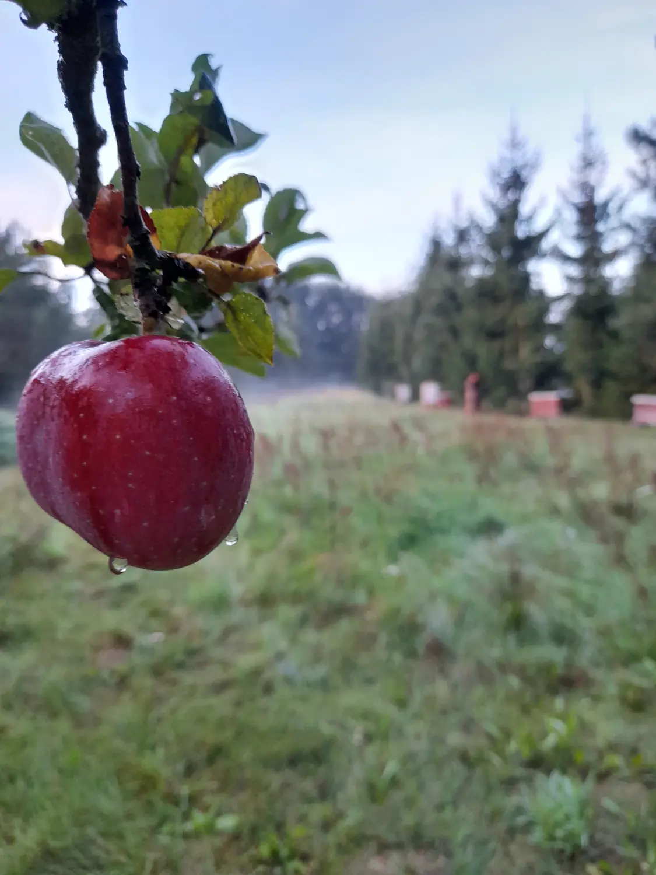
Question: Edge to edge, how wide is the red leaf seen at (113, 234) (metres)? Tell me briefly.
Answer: Measured across, the red leaf seen at (113, 234) comes to 0.028m.

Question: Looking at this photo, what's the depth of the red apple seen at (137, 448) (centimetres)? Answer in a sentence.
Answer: In this image, the depth of the red apple seen at (137, 448) is roughly 28.2cm.

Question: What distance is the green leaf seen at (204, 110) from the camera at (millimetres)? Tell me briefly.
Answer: The green leaf seen at (204, 110) sits 317mm from the camera.

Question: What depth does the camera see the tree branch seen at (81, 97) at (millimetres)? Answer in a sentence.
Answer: The distance between the lens and the tree branch seen at (81, 97) is 283mm.

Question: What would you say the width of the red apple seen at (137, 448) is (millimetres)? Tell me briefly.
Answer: For the red apple seen at (137, 448), the width is 75mm.

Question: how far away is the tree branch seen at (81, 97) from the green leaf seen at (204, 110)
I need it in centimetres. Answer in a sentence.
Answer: The distance of the green leaf seen at (204, 110) from the tree branch seen at (81, 97) is about 5.0cm.

